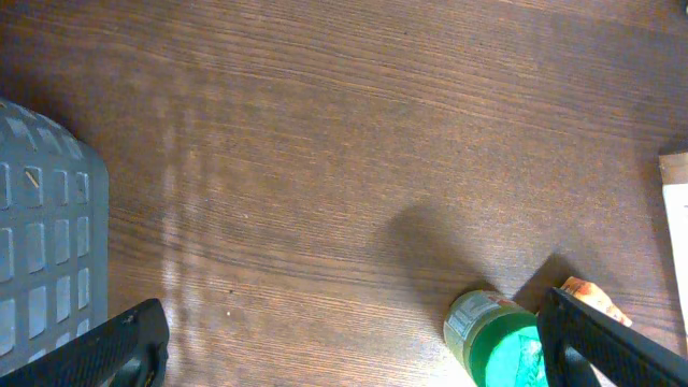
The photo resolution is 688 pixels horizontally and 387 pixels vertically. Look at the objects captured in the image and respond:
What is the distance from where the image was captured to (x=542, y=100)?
0.309 m

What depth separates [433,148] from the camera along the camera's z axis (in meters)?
0.305

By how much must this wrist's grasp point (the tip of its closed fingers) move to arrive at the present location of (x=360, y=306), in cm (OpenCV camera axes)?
(1.5, 6.4, 20.8)

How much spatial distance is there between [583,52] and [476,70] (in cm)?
10.0

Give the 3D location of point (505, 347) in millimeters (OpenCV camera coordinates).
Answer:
(103, 98, 222)

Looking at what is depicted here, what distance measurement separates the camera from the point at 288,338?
30.1 centimetres

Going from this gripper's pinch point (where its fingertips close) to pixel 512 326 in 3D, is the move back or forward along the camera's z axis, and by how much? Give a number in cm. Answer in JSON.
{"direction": "forward", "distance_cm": 13.2}

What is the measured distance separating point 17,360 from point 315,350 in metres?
0.195

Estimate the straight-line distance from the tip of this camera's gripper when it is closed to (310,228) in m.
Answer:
0.208

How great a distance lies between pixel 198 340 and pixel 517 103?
347mm

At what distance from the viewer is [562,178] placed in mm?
310

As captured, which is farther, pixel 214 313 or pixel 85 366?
pixel 214 313

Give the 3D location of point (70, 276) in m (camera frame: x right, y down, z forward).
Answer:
(-0.186, 0.056, 0.234)

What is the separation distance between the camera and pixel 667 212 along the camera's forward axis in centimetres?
31.4

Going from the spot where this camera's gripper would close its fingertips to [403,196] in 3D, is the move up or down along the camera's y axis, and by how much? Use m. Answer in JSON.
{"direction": "up", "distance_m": 0.032}

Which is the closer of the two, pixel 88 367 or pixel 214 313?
pixel 88 367

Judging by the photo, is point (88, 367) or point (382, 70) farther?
point (382, 70)

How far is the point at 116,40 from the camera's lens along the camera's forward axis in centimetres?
29.3

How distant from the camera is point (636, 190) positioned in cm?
31.3

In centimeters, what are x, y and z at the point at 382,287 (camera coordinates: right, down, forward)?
(3.3, 8.1, 30.4)

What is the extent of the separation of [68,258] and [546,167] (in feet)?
1.244

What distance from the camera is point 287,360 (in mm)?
301

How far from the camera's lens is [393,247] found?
0.304 m

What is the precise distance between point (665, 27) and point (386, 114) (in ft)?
0.878

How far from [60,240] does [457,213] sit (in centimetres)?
29.4
